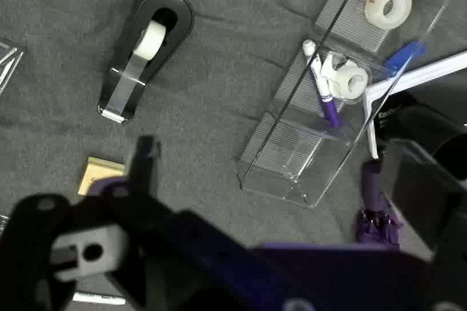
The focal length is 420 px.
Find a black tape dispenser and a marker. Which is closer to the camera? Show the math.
Black tape dispenser: at (157, 29), depth: about 46.1 cm
Marker: at (309, 46), depth: about 56.9 cm
Compare the depths: 46.1 < 56.9
Answer: black tape dispenser
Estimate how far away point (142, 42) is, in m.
0.461
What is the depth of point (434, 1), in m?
0.565
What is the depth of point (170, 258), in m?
0.088
